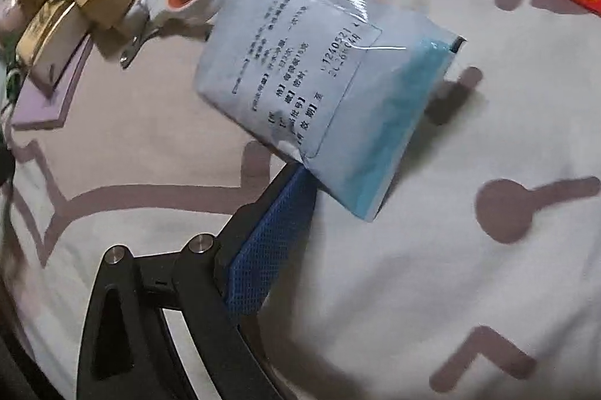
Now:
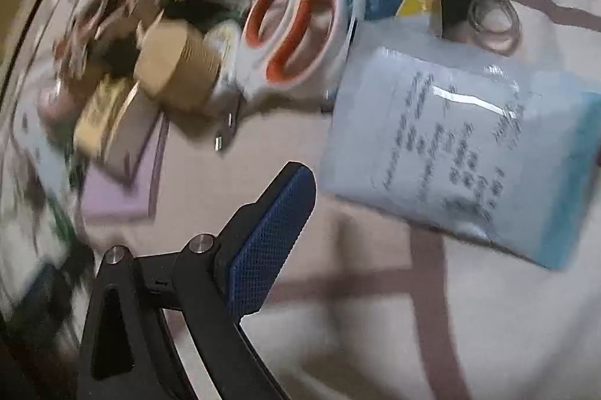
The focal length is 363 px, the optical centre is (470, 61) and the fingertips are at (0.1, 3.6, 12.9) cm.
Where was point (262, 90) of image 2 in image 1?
[163, 12]
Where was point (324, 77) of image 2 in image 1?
[210, 3]
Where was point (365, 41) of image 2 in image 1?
out of view
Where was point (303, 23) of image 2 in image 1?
out of view
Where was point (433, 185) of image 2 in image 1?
[264, 96]
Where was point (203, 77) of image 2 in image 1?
[123, 0]
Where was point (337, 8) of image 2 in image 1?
out of view
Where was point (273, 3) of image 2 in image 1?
out of view
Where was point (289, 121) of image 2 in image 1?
[180, 44]
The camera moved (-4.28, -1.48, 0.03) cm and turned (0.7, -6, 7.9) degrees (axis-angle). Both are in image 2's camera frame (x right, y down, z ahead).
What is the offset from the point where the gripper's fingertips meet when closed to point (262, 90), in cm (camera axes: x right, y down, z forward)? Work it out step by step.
Match in image 1: (163, 12)
Lens distortion: too large to triangulate
Depth by eye ≈ 14.0 cm
Right of the camera ≈ -9.1 cm
Down from the camera ≈ 1.2 cm
Offset = (right, down, depth) - fingertips = (-9.1, 1.2, 14.0) - (0.1, 3.6, 12.9) = (-9.2, -2.4, 1.1) cm
Between the fingers? no
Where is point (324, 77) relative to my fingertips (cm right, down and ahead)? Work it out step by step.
Match in image 1: (210, 3)
Lens distortion: too large to triangulate
Depth by eye ≈ 14.0 cm
Right of the camera ≈ -6.0 cm
Down from the camera ≈ 0.7 cm
Offset = (right, down, depth) - fingertips = (-6.0, 0.7, 14.0) - (0.1, 3.6, 12.9) = (-6.1, -2.9, 1.1) cm
Between the fingers? no
